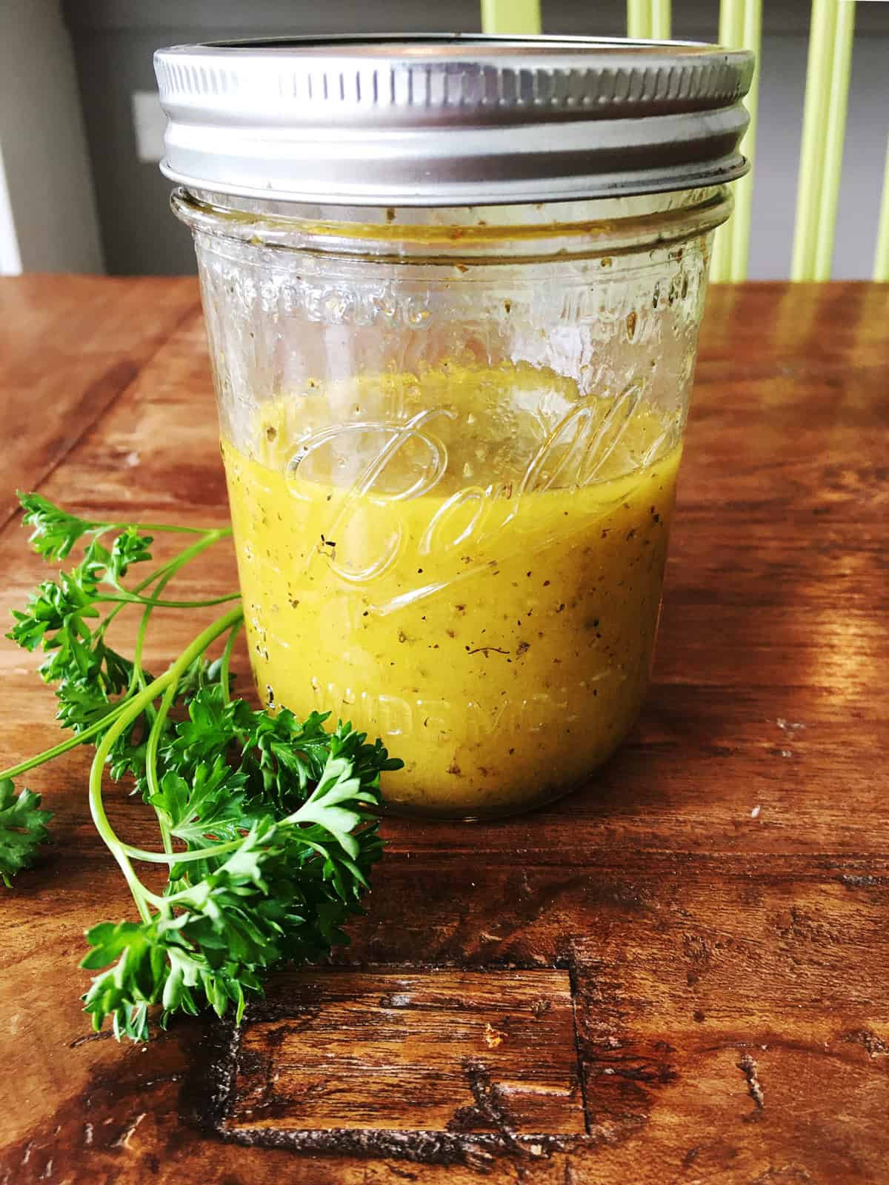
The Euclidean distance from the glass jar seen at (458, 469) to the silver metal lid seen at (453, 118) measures 6 cm.
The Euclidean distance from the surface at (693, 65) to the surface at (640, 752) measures 14 cm.
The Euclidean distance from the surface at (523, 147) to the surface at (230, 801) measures 11 cm.
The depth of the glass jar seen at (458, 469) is 28 cm.
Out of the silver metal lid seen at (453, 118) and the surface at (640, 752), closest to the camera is the silver metal lid seen at (453, 118).
